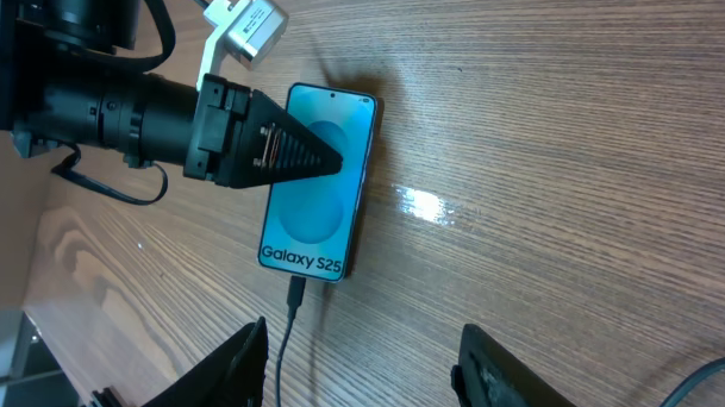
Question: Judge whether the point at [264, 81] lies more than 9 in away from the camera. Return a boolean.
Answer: True

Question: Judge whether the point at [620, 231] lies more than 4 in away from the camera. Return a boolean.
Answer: True

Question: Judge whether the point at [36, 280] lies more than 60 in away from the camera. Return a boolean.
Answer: False

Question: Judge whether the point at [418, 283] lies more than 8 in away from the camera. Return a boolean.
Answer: True

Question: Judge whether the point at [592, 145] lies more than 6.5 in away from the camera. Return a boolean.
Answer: True

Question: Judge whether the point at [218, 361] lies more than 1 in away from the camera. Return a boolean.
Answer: True

